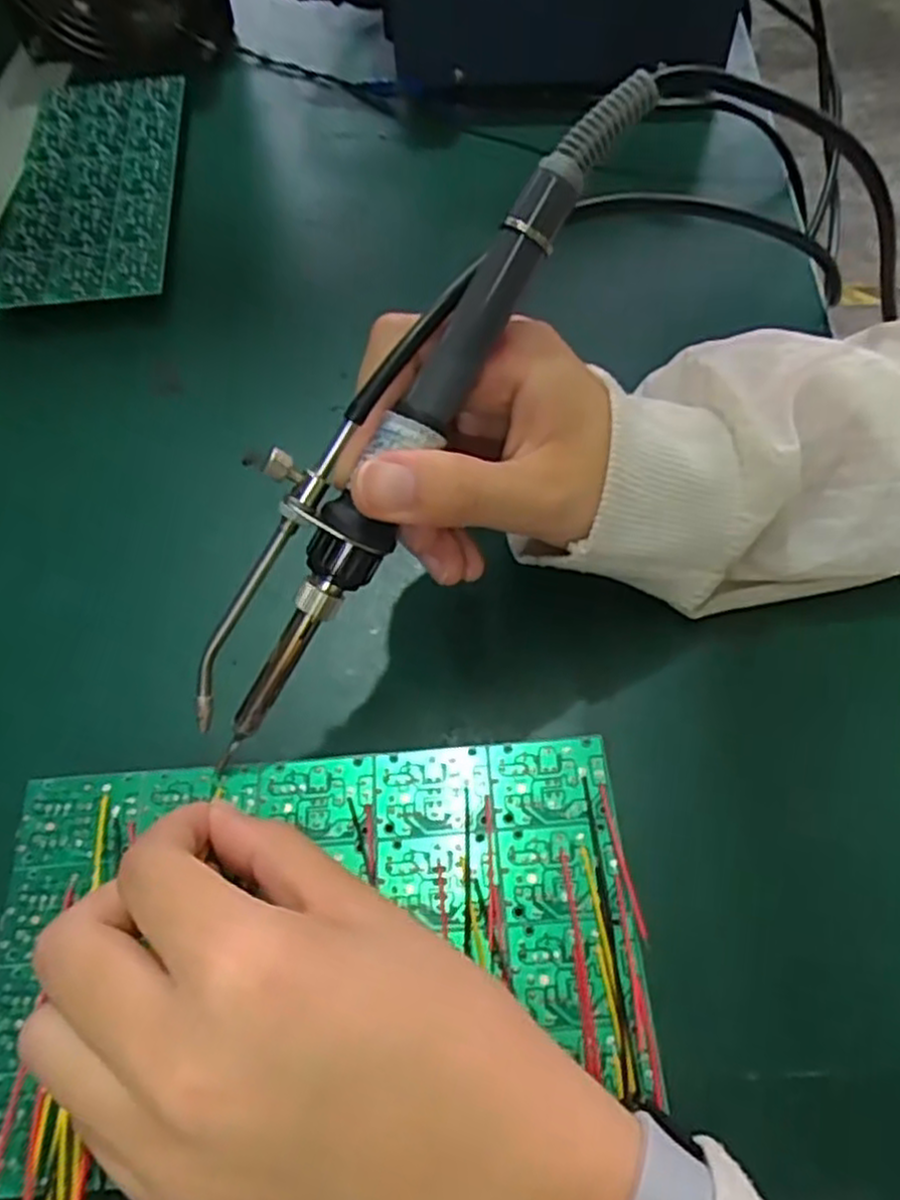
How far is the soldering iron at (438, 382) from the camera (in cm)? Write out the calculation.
Edge pixels: (650, 72), (200, 731)
Actual size across the line of sight ≈ 20.8 cm
Size in the image = √((650 - 200)² + (731 - 72)²) = 798 px
Focal length ≈ 770 px
Distance from the camera = focal length · actual size / size in the image = 770 · 20.8 / 798 = 20.1 cm
